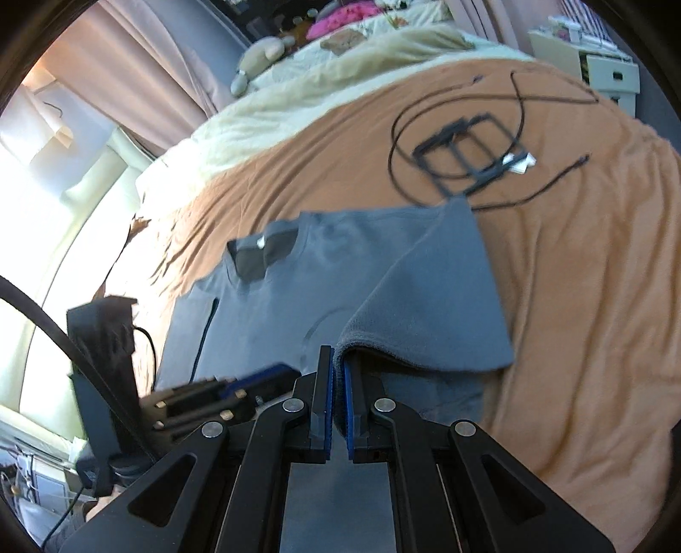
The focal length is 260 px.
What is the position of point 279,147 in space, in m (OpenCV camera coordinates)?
(-0.129, -0.308, 0.526)

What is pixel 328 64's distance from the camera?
0.610m

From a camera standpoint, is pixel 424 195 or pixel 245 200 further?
pixel 245 200

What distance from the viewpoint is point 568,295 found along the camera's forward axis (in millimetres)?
169

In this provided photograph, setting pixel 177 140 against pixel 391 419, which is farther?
pixel 177 140

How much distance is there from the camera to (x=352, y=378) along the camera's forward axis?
0.318 ft

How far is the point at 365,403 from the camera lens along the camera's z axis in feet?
0.279

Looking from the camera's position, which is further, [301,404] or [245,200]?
[245,200]

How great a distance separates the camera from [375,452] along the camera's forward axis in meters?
0.070

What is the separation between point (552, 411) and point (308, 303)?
26.0 centimetres

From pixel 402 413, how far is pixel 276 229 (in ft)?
1.155

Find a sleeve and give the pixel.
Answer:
(442, 298)

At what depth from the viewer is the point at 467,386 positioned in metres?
0.182

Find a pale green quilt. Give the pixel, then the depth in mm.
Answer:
[340,81], 611 mm

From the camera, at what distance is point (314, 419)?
0.078m

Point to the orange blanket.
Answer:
(574, 298)

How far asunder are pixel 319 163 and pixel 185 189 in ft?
1.962

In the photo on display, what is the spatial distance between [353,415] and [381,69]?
0.816 metres

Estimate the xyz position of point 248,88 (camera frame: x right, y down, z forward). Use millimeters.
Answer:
(-428, -951, 977)

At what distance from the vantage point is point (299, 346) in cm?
27.8
